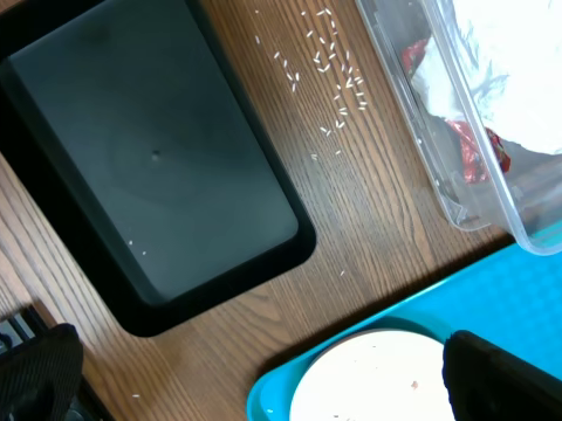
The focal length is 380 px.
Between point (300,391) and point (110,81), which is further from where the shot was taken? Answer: point (300,391)
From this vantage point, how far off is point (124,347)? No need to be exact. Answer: 37 centimeters
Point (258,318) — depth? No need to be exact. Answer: 37 centimeters
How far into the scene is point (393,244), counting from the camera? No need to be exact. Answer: 37 centimeters
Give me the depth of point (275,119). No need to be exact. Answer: 33 centimeters
